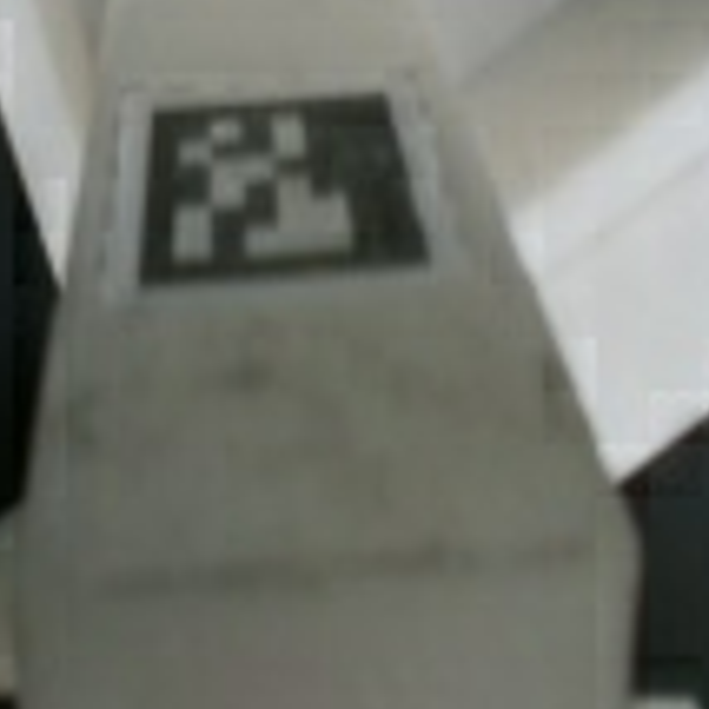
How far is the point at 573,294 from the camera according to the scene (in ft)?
0.443

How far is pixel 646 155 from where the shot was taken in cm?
13.3

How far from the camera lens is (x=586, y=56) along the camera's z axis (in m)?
0.145

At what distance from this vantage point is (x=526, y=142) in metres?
0.139

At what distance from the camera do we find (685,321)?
0.456ft

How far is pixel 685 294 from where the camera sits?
0.453ft

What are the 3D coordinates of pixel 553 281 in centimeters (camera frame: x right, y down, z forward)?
(2.5, -0.5, 13.4)

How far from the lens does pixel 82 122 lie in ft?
0.399

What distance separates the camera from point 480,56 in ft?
0.504

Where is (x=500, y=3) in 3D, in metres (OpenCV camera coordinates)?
(0.021, -0.028, 0.152)

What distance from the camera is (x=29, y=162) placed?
0.380ft

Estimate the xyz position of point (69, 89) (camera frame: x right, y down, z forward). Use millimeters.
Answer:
(-33, -17, 119)
